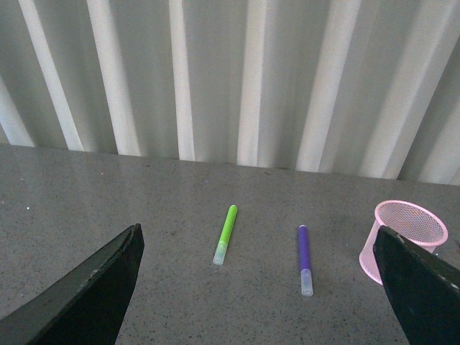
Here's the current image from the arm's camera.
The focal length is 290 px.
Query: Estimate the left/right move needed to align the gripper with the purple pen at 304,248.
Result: right by 11.1 cm
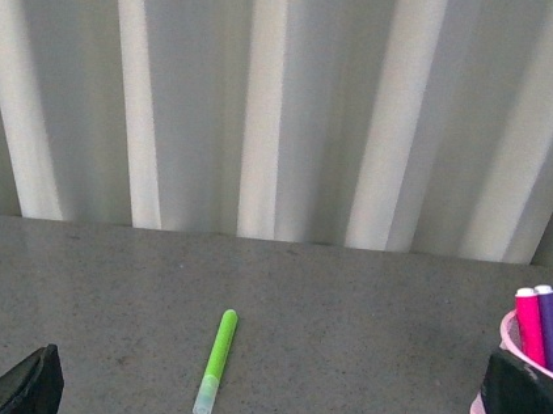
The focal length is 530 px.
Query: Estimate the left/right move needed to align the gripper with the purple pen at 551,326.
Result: right by 24.0 cm
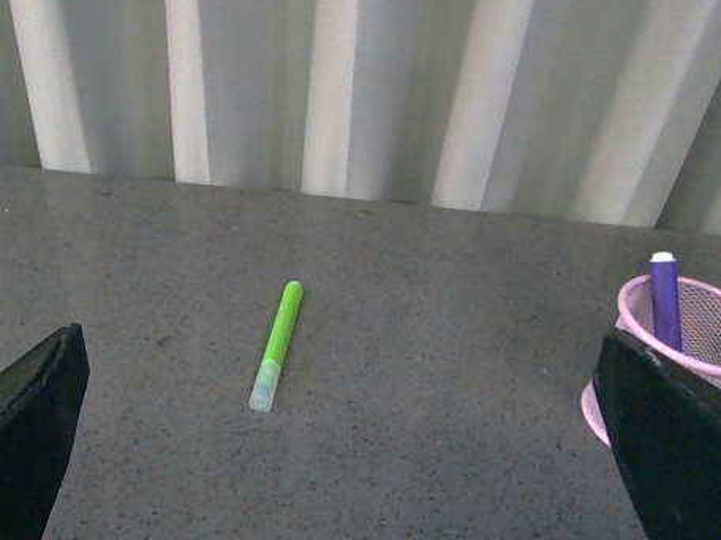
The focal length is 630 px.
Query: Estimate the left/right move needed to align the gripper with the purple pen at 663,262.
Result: right by 24.4 cm
